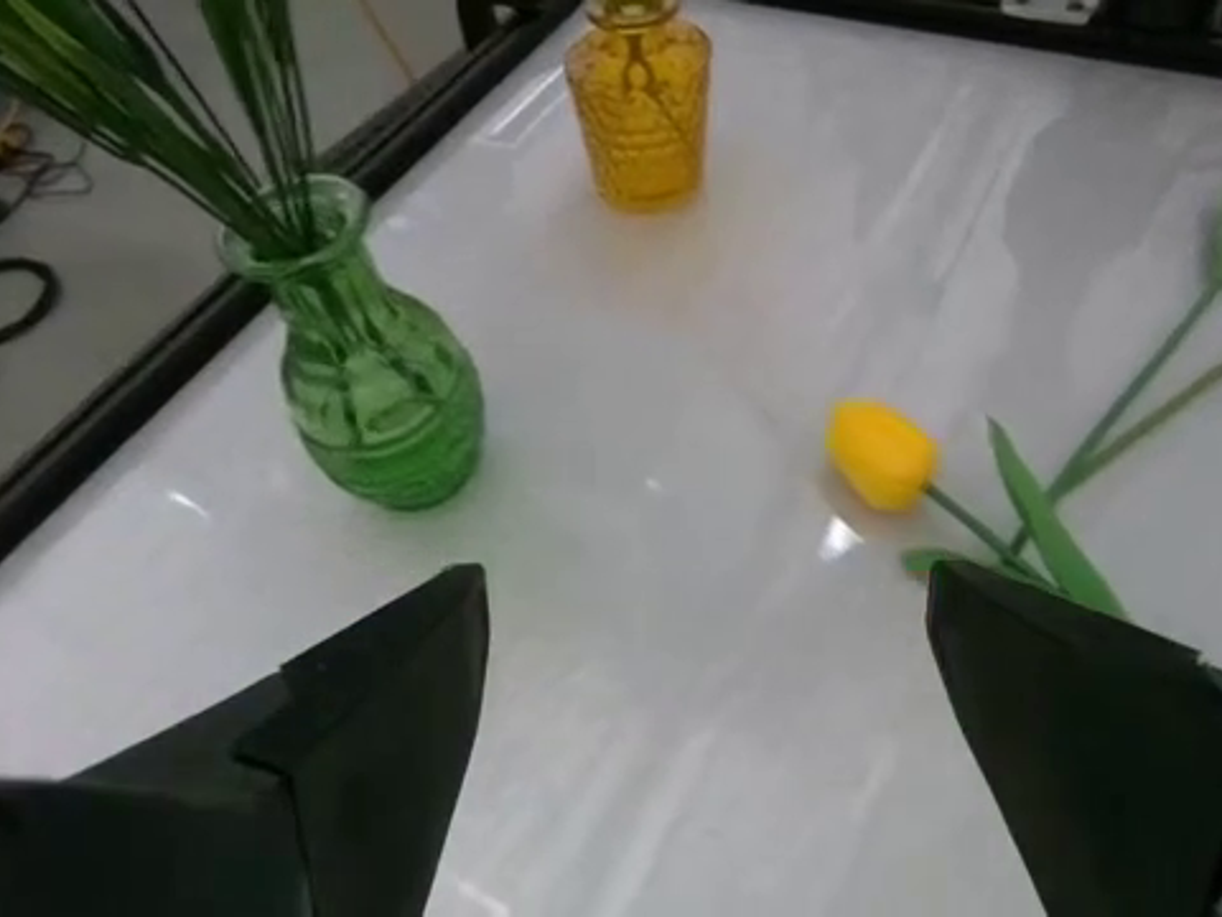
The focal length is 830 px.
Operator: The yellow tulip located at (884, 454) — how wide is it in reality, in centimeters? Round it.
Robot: The real-world width of the yellow tulip located at (884, 454) is close to 3 centimeters.
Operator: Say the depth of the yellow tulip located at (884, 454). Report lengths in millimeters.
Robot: In this image, the depth of the yellow tulip located at (884, 454) is roughly 313 millimeters.
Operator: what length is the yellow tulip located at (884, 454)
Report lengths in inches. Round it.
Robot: The maximum extent of the yellow tulip located at (884, 454) is roughly 2 inches.
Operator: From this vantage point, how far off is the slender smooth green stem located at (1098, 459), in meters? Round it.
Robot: The distance between the lens and the slender smooth green stem located at (1098, 459) is 0.33 meters.
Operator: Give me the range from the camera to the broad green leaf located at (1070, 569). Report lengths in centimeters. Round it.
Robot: Along the camera's viewing axis, the broad green leaf located at (1070, 569) is 29 centimeters out.
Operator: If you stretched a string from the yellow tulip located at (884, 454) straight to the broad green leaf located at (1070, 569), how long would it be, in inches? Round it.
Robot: As the crow flies, the yellow tulip located at (884, 454) to the broad green leaf located at (1070, 569) is 3 inches.
